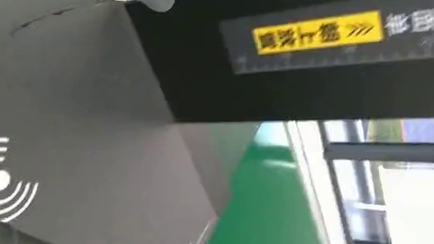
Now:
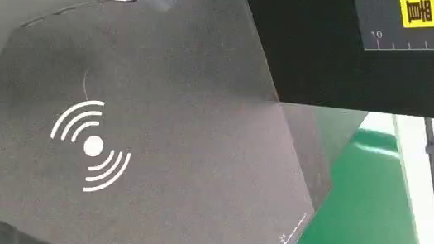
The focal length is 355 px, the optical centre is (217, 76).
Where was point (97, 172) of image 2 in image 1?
[5, 205]
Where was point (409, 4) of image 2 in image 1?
[261, 36]
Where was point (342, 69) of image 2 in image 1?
[221, 90]
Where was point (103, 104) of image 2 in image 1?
[7, 140]
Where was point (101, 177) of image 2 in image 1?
[9, 208]
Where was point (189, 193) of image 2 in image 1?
[97, 215]
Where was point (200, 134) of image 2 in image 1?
[103, 159]
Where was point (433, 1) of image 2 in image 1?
[276, 32]
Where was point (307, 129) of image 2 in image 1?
[203, 145]
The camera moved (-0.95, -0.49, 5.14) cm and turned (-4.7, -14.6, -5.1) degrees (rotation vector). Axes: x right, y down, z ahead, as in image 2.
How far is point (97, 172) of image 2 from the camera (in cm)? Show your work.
Match in image 1: (5, 205)
Lens distortion: small
Corrected for the turn = (5, 205) rotated by (4.7, 14.6, 5.1) degrees = (109, 148)
Shift in y = 148 - 172 = -24 px
Pixels from centre = 148 - 76 = 72 px
Depth = (focal length * move down - pixels from centre * move ahead) / shift = (355 * (-0.49) - 72 * 5.14) / (-24) = (-173.95 - 370.08) / (-24) = -544.03 / (-24) = 22.7 cm
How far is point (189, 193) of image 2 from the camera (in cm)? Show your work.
Match in image 1: (97, 215)
Lens distortion: small
Corrected for the turn = (97, 215) rotated by (4.7, 14.6, 5.1) degrees = (184, 170)
Shift in y = 170 - 193 = -23 px
Pixels from centre = 170 - 76 = 94 px
Depth = (focal length * move down - pixels from centre * move ahead) / shift = (355 * (-0.49) - 94 * 5.14) / (-23) = (-173.95 - 483.16) / (-23) = -657.11 / (-23) = 28.6 cm
